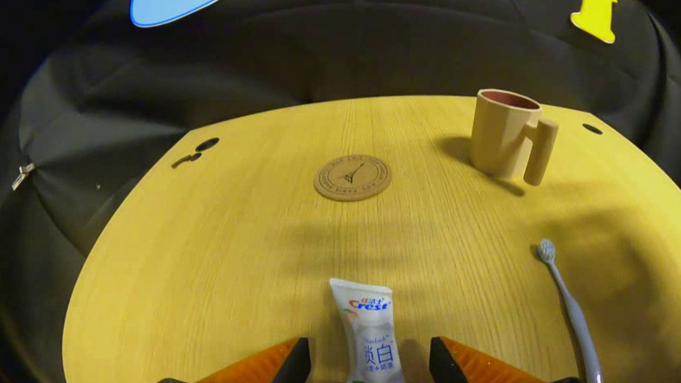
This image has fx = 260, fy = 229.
Let me know the depth of the spot at (518, 56).
(A) 37.8 cm
(B) 15.7 cm
(C) 24.3 cm
(D) 58.7 cm
A
How much distance lies between the spot at (299, 89) and the spot at (374, 205), point to point?
(A) 25.7 cm
(B) 37.8 cm
B
Which object has the greater depth, the spot at (374, 205) or the spot at (299, 89)?
(A) the spot at (299, 89)
(B) the spot at (374, 205)
A
Compare the spot at (333, 76) with the spot at (477, 297): which one is closer to the camera?
(A) the spot at (477, 297)
(B) the spot at (333, 76)
A
Let me know the depth of the spot at (155, 173).
(A) 43.4 cm
(B) 94.0 cm
A
How far is the spot at (272, 73) from me, looking through this camera?
(A) 13.9 cm
(B) 46.3 cm
(C) 20.8 cm
(D) 31.0 cm
B
